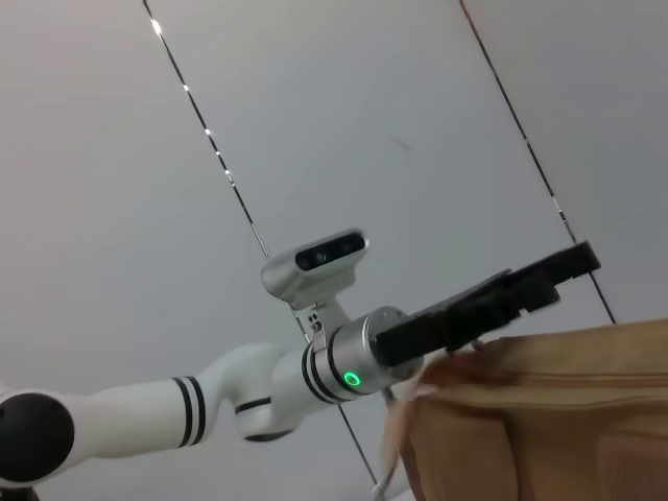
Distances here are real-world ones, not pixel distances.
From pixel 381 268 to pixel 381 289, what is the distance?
2.9 centimetres

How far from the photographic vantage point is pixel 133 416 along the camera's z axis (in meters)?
0.439

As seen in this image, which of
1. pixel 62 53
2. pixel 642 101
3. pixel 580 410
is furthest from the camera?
pixel 62 53

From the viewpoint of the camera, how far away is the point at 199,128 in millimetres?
843

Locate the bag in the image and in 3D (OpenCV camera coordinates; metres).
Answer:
(543, 419), at (0.106, 0.088, 0.334)

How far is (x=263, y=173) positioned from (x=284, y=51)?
6.66 inches

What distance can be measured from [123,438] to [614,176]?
2.143 feet

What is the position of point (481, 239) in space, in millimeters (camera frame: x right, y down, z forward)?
(199, -18, 898)

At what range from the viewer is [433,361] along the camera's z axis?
424 mm

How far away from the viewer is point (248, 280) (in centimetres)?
84.7

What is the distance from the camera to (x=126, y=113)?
83.0 centimetres

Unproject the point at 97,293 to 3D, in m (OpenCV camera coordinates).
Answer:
(-0.313, 0.053, 0.819)

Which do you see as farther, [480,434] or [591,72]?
[591,72]

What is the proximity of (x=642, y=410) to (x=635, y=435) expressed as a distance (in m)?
0.012

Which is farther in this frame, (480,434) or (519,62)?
(519,62)

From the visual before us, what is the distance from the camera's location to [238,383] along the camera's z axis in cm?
47.4

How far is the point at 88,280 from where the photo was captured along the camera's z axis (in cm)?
81.8

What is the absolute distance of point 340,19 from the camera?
876mm
